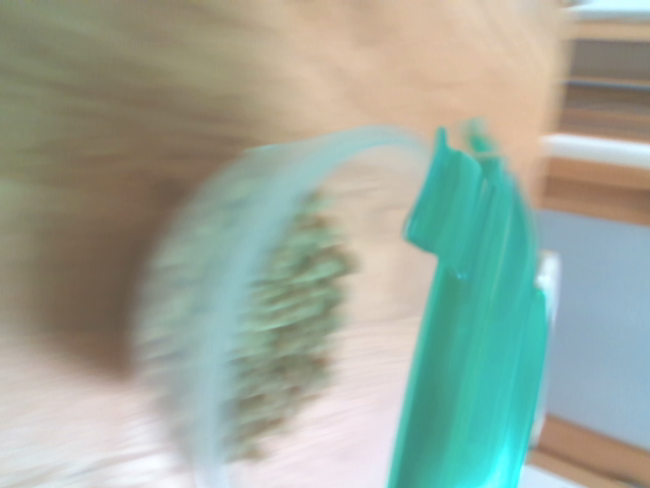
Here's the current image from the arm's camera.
Relative to the camera, the point at (614, 115) sits at a depth of 184.2 centimeters.
In the real scene, the point at (614, 115) and the point at (27, 174) are separated by 194.0 centimeters, point to point.
The point at (79, 173) appears at a camera distance of 19.4 centimeters.
In the depth comparison of the point at (54, 21) and the point at (614, 96), the closer one is the point at (54, 21).
As the crow flies, the point at (314, 61) to the point at (331, 15) is 2.3 centimeters.
